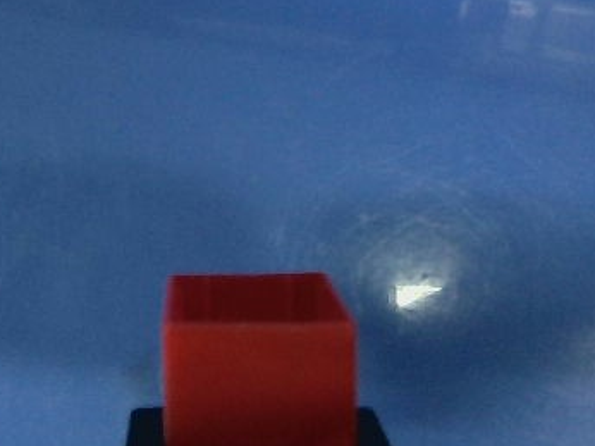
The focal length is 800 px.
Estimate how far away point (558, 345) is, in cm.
20.8
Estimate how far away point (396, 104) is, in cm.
20.2
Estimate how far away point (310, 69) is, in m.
0.201
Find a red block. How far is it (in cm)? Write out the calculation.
Location: (260, 402)
Endpoints: (165, 408), (355, 408)
Apparent size = 355 - 165 = 190 px
True size ~ 3.4 cm
Depth = focal length * true size / apparent size = 800 * 3.4 / 190 = 14.3 cm
